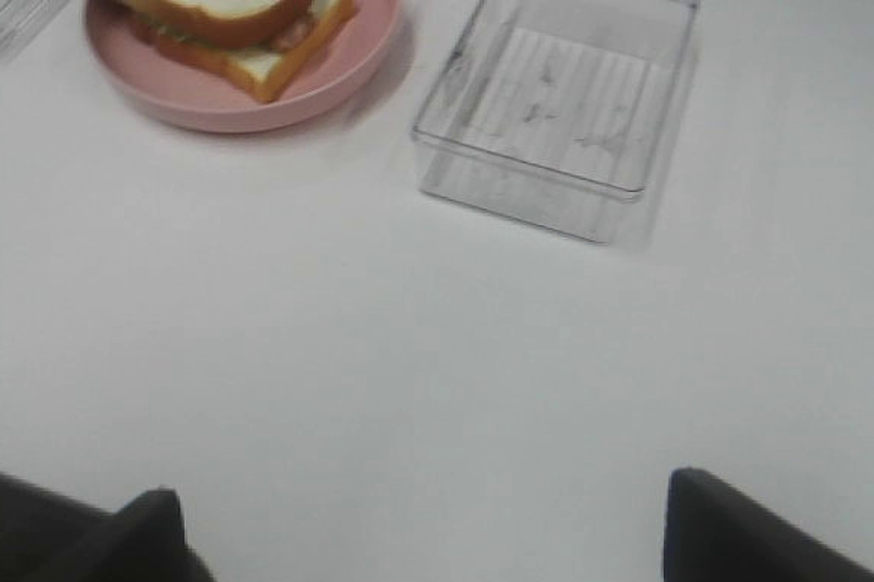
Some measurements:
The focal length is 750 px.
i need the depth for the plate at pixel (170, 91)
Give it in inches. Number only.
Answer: 19.2
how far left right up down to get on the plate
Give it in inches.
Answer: left 5.8, up 1.7
